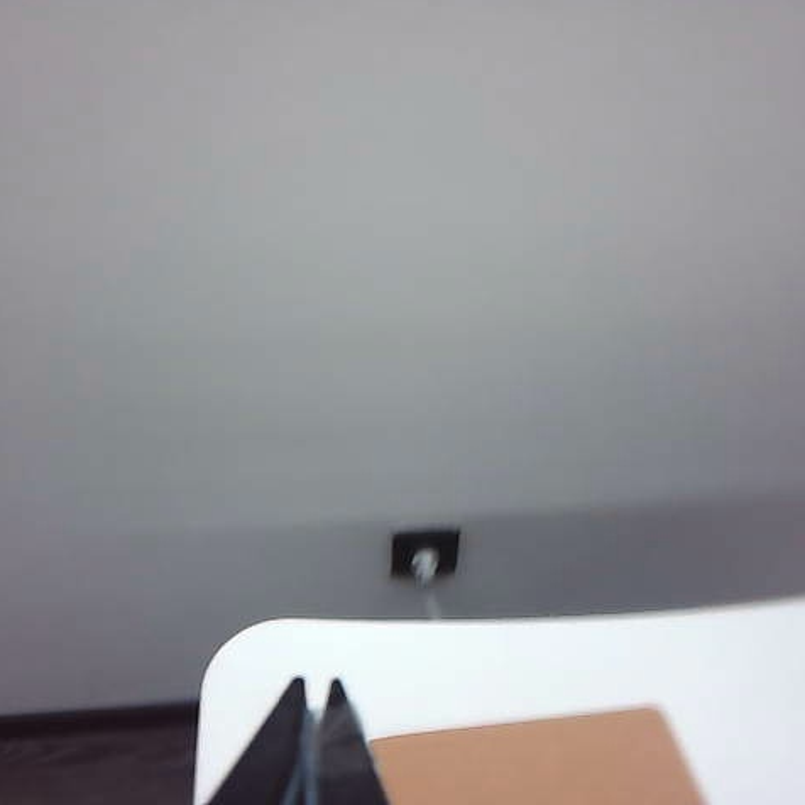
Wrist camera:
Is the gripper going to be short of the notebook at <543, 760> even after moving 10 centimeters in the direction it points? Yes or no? yes
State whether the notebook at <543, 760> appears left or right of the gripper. It's right for the notebook at <543, 760>.
